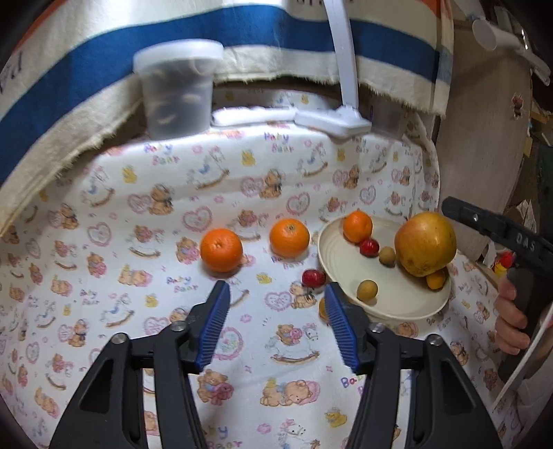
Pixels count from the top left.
Suppose each object is pasted where the other one was. Is the small orange fruit seen at 221,245 now to the left or right of the dark red fruit seen at 369,247?
right

If the small orange fruit seen at 221,245 were pushed directly away from the dark red fruit seen at 369,247, would it move to the right or left in the image?
left

